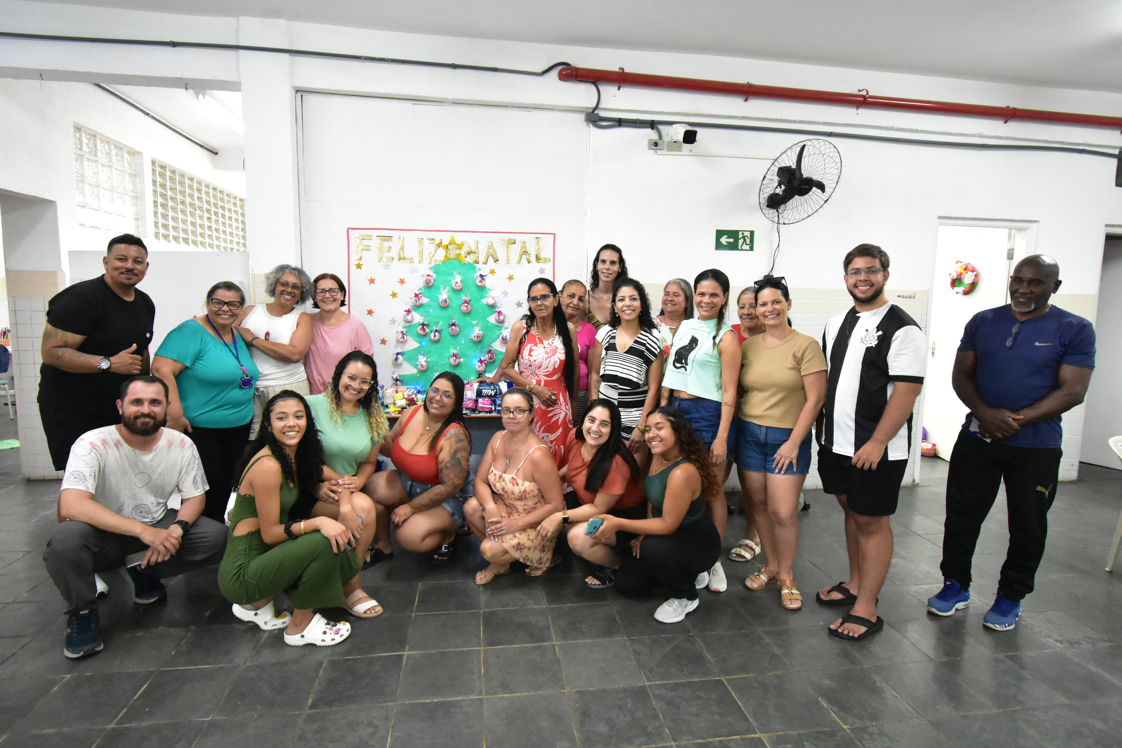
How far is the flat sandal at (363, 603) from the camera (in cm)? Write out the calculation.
Opposite edges: (352, 591), (380, 615)
Actual size across the view ≈ 17.1 cm
Size in the image = sqrt((380 - 352)^2 + (615 - 591)^2) = 37 px
Focal length ≈ 590 px
Distance = focal length * actual size / size in the image = 590 * 17.1 / 37 = 272.7 cm
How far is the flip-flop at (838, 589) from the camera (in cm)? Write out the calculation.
Opposite edges: (815, 598), (856, 596)
Actual size across the view ≈ 20.7 cm
Size in the image = sqrt((856 - 815)^2 + (598 - 596)^2) = 41 px
Distance = focal length * actual size / size in the image = 590 * 20.7 / 41 = 297.9 cm
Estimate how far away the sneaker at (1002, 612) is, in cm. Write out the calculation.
Opposite edges: (1001, 593), (986, 626)
Actual size across the view ≈ 17.3 cm
Size in the image = sqrt((1001 - 986)^2 + (626 - 593)^2) = 36 px
Distance = focal length * actual size / size in the image = 590 * 17.3 / 36 = 283.5 cm
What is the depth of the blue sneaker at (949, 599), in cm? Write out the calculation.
Opposite edges: (954, 579), (930, 612)
Actual size across the view ≈ 19.6 cm
Size in the image = sqrt((954 - 930)^2 + (612 - 579)^2) = 41 px
Distance = focal length * actual size / size in the image = 590 * 19.6 / 41 = 282.0 cm
